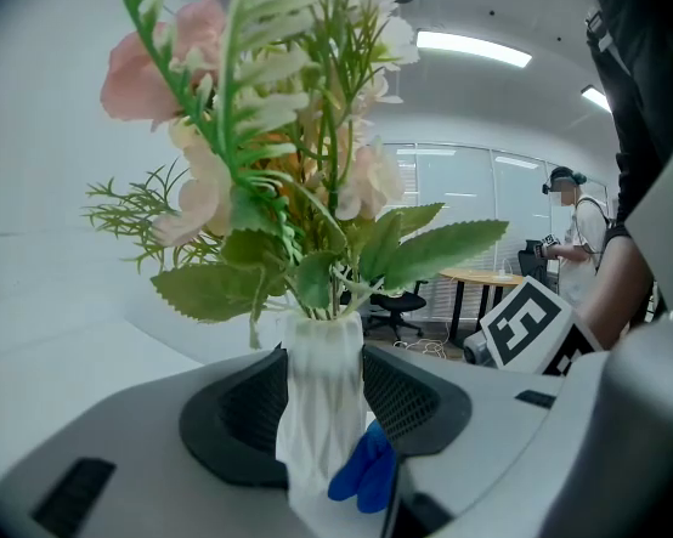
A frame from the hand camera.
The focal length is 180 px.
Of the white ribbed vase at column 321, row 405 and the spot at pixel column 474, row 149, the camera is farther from the spot at pixel column 474, row 149.
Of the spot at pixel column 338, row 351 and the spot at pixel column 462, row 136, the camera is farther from the spot at pixel column 462, row 136.
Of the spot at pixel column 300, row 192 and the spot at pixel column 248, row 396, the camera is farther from the spot at pixel column 300, row 192.
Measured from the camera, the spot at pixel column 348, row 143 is 7.4 cm away.
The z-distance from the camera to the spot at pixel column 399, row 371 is 6.8 cm.
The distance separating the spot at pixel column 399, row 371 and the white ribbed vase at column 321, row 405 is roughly 5.2 cm.
